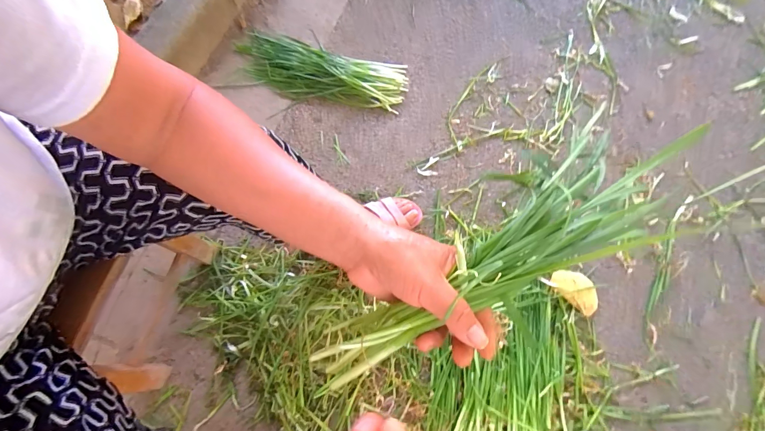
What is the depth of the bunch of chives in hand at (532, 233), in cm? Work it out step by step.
Endpoints: (318, 394), (706, 126)
Real size ≈ 35.9 cm
Size in pixels = √((706 - 318)² + (394 - 126)²) = 472 px
Focal length ≈ 360 px
Distance from the camera = focal length · real size / size in pixels = 360 · 35.9 / 472 = 27.4 cm
